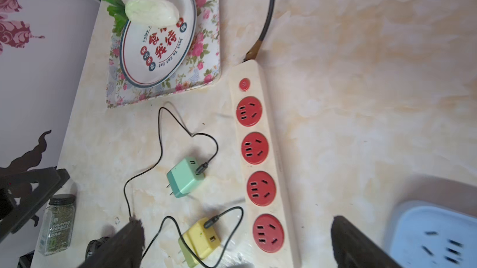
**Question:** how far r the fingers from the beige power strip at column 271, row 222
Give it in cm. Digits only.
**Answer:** 14.7

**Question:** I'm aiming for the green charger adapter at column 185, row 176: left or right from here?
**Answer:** left

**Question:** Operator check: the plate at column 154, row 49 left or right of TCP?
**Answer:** left

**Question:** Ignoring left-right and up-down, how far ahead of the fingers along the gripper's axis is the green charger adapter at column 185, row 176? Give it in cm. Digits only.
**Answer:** 16.4

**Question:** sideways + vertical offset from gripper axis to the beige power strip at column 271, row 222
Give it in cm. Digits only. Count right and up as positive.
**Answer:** [3.7, -11.1]

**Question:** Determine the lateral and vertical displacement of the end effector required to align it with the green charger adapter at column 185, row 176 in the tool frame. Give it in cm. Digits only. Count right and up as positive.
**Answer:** [-8.0, -11.6]

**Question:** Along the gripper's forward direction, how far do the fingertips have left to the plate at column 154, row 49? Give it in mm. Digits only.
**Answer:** 349

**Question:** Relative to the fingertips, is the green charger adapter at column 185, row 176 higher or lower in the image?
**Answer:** higher

